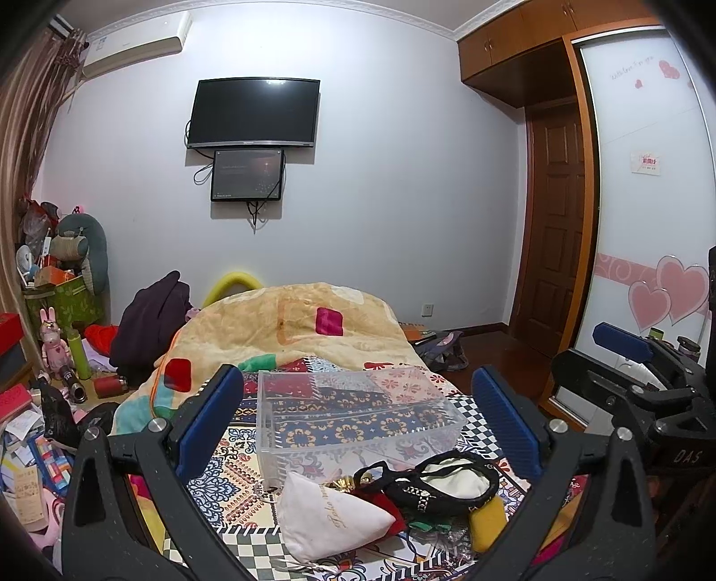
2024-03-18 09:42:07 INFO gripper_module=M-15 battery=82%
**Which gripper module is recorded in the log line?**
The log line records the gripper module as M-15.

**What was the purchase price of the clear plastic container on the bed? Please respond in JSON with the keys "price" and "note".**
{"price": null, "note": "The purchase price of the container cannot be determined from the photo."}

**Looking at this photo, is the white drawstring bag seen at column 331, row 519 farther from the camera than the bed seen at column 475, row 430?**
No.

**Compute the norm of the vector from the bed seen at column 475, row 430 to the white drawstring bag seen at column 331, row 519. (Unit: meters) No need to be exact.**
0.3

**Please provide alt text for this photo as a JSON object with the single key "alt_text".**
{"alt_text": "A bedroom seen from a gripper-mounted camera, with a clear plastic container and assorted items on a patterned bed cover, and two dark screens mounted on a pale wall."}

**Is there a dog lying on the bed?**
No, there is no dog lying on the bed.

